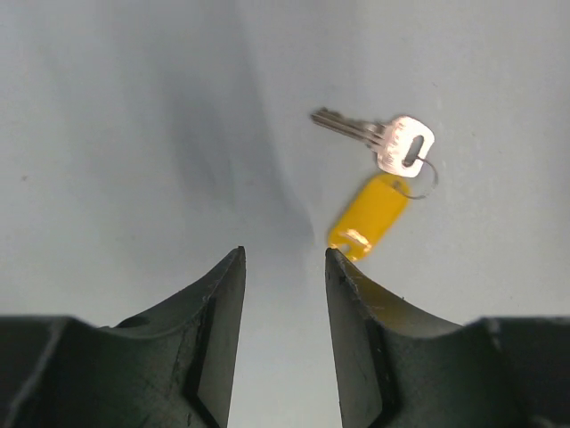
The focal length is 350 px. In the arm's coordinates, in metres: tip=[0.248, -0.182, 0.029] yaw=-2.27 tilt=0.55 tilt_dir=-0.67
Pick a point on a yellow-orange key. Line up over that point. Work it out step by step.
Yellow-orange key: at (372, 211)
Where the gripper would land: (285, 237)
Offset right in the image ≈ 0.041 m
Offset up in the image ≈ 0.013 m
Image right, in the arm's axes = (cos(yaw), sin(yaw)) = (cos(-2.27), sin(-2.27)) = (-0.644, -0.765)
Image up, in the arm's axes = (-sin(yaw), cos(yaw)) = (0.765, -0.644)
Move = offset right × image right + offset up × image up = 0.041 × (-0.644, -0.765) + 0.013 × (0.765, -0.644) = (-0.016, -0.040) m
Target = tip + move = (0.248, -0.182) + (-0.016, -0.040) = (0.232, -0.222) m
Distance to move = √((-0.016)² + (-0.040)²) = 0.043 m
Lined up to begin with (within 0.02 m)? 0.043 ≥ 0.02, so no
